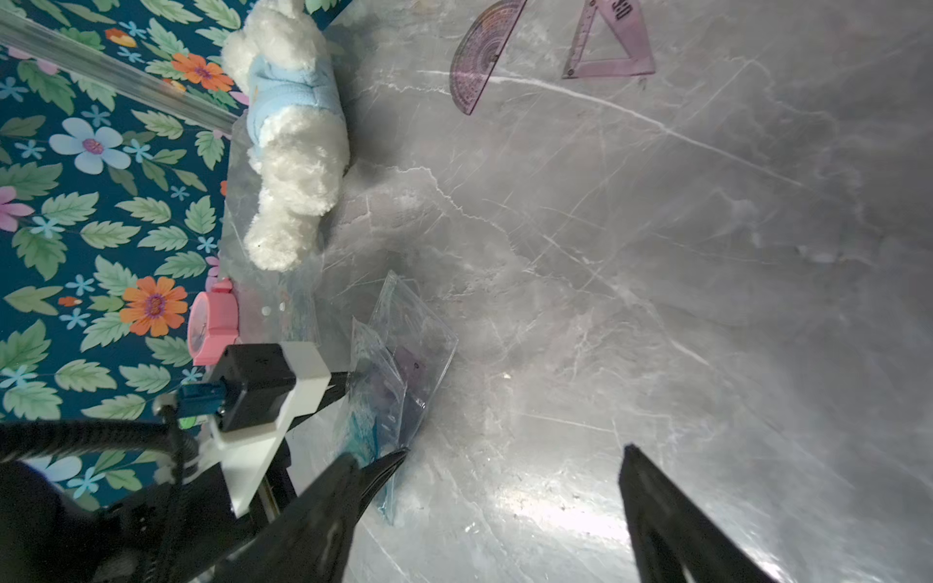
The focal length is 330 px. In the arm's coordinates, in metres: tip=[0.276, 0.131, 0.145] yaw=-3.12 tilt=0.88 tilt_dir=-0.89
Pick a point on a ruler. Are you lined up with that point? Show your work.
Ruler: at (623, 67)
Spot straight below the gripper: (615, 408)
Error right in the image ~ 0.021 m
Error up in the image ~ 0.212 m
Image right, in the arm's axes = (cos(yaw), sin(yaw)) = (cos(-3.12), sin(-3.12)) = (-1.000, -0.022)
Image up, in the arm's axes = (-sin(yaw), cos(yaw)) = (0.022, -1.000)
Move = error right * image right + error up * image up = 0.021 * (-1.000, -0.022) + 0.212 * (0.022, -1.000) = (-0.016, -0.212) m
Target = tip + move = (0.276, 0.131) + (-0.016, -0.212) = (0.260, -0.081) m
Distance to move = sqrt((-0.016)**2 + (-0.212)**2) = 0.213 m
Lined up (within 0.02 m)? 0.213 >= 0.02, so no
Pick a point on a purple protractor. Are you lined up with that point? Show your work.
Purple protractor: at (481, 47)
Spot straight below the gripper: (615, 408)
Error right in the image ~ -0.098 m
Error up in the image ~ 0.290 m
Image right, in the arm's axes = (cos(yaw), sin(yaw)) = (cos(-3.12), sin(-3.12)) = (-1.000, -0.022)
Image up, in the arm's axes = (-sin(yaw), cos(yaw)) = (0.022, -1.000)
Move = error right * image right + error up * image up = -0.098 * (-1.000, -0.022) + 0.290 * (0.022, -1.000) = (0.104, -0.288) m
Target = tip + move = (0.276, 0.131) + (0.104, -0.288) = (0.380, -0.157) m
Distance to move = sqrt(0.104**2 + (-0.288)**2) = 0.306 m
Lined up (within 0.02 m)? 0.306 >= 0.02, so no
